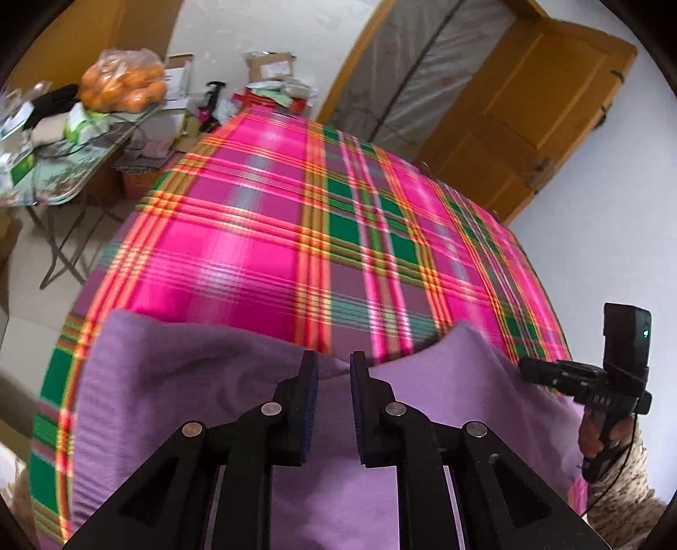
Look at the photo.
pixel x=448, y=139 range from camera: 54.8 in
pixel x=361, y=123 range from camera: 59.6 in
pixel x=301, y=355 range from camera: 6.0 in
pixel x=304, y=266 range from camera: 8.4 in
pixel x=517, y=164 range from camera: 34.4 in
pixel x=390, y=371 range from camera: 6.7 in
